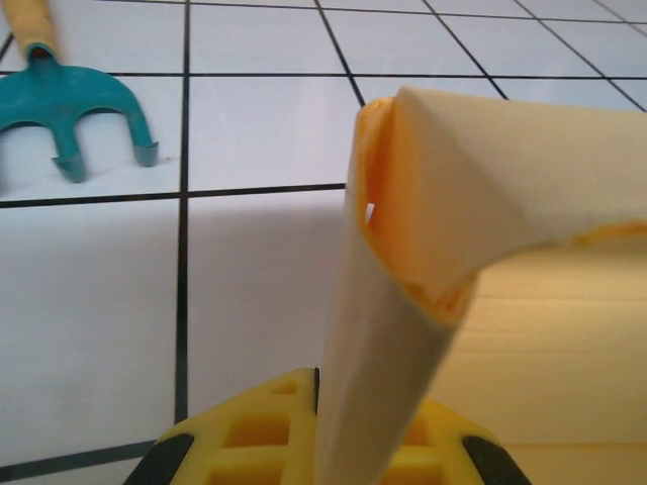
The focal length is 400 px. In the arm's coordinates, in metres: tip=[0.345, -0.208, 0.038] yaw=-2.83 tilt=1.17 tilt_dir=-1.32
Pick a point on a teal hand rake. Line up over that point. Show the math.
Teal hand rake: pixel (81, 106)
Spot straight below the gripper: (311, 431)
Gap right in the picture ≈ -0.117 m
Gap up in the picture ≈ 0.143 m
Picture right, in the arm's axes = (cos(yaw), sin(yaw)) = (cos(-2.83), sin(-2.83)) = (-0.952, -0.307)
Picture up, in the arm's axes = (-sin(yaw), cos(yaw)) = (0.307, -0.952)
Move = gap right · picture right + gap up · picture up = -0.117 · (-0.952, -0.307) + 0.143 · (0.307, -0.952) = (0.155, -0.100) m
Target = tip + move = (0.345, -0.208) + (0.155, -0.100) = (0.500, -0.308) m
Distance to move = √(0.155² + (-0.100)²) = 0.184 m
Lined up before the move (within 0.02 m)? 0.184 ≥ 0.02, so no
